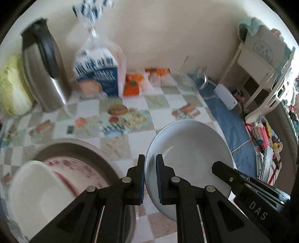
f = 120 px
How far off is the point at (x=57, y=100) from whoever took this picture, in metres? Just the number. 0.248
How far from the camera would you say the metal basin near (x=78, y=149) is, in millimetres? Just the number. 170
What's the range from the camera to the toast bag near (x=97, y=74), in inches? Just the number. 9.1
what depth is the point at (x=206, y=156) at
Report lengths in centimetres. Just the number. 14.9
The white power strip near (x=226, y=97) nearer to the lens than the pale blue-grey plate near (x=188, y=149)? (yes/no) no
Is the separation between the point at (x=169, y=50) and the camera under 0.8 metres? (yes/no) yes
